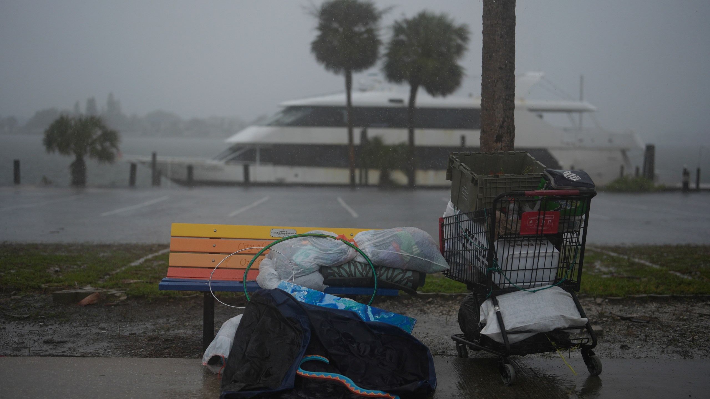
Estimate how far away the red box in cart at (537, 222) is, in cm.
300.4
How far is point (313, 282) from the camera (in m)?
3.137
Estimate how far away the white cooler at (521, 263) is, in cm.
305.7
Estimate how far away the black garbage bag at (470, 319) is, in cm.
327.3
